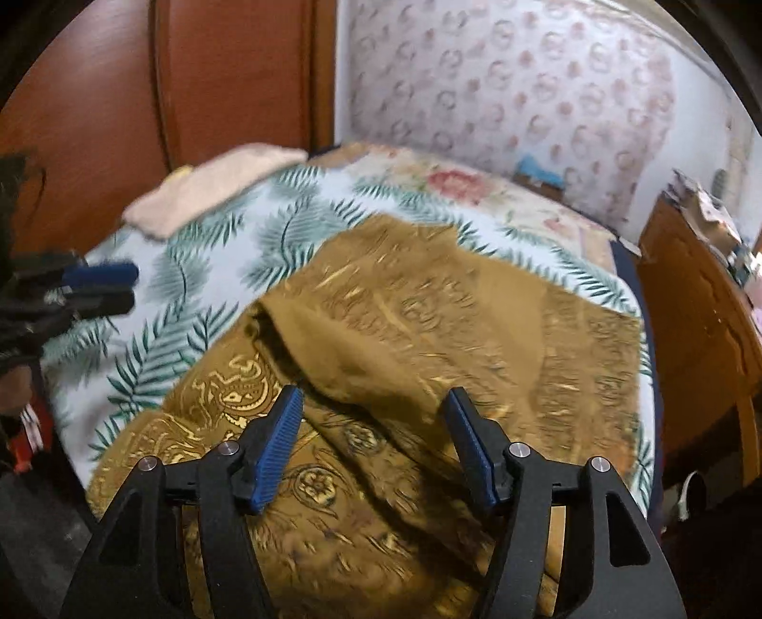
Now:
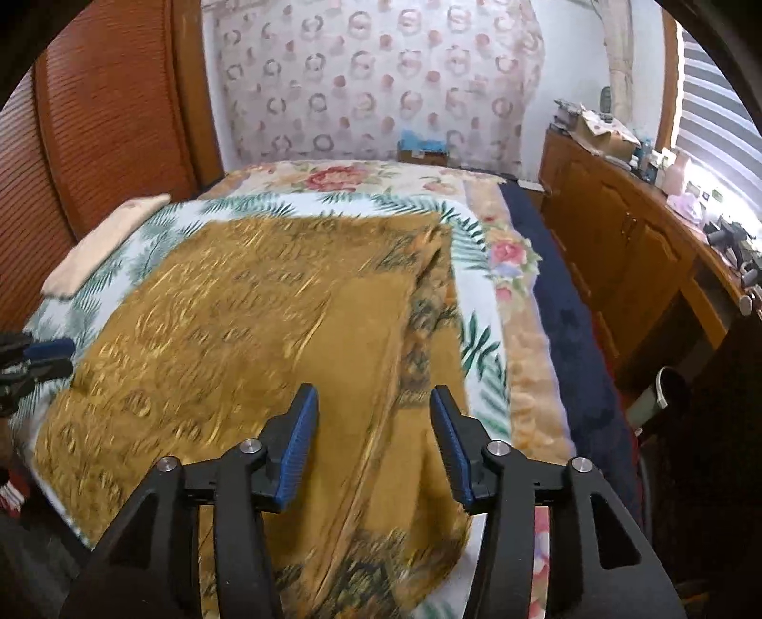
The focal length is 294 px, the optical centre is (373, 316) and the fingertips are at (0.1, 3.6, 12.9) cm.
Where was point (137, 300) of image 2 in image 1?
[293, 292]
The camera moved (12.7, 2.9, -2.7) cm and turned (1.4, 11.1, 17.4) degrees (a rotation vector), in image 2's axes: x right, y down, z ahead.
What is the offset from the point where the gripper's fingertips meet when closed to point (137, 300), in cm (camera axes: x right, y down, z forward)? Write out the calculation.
In image 1: (293, 292)
Lens distortion: too large to triangulate
Depth ≈ 21.0 cm
Right of the camera ≈ -22.1 cm
Down from the camera ≈ -1.5 cm
Offset = (right, down, depth) - fingertips = (-22.1, -1.5, 21.0) - (0.1, 3.6, 12.9) = (-22.2, -5.1, 8.1) cm
Would closing now pinch that exact spot? no
